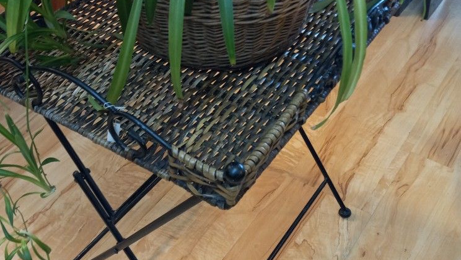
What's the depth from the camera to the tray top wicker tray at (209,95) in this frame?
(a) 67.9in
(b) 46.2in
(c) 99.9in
(b)
